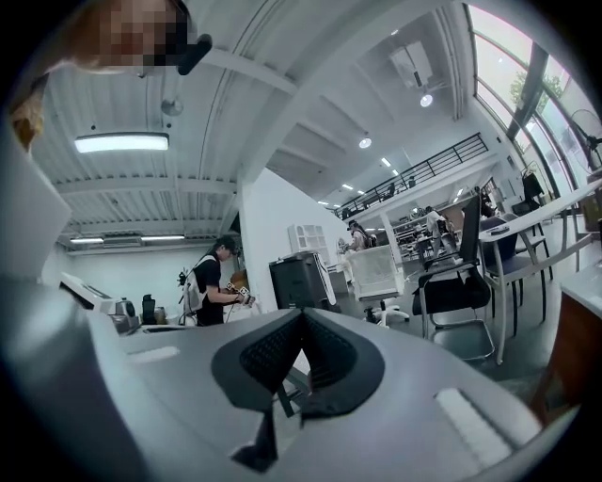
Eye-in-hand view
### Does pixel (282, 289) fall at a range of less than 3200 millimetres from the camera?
yes

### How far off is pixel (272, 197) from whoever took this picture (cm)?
approximately 325.7 centimetres

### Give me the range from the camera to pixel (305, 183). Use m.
approximately 7.463 metres

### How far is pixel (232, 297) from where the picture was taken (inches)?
approximately 41.4 inches

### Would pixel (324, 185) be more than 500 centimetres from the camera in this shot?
yes

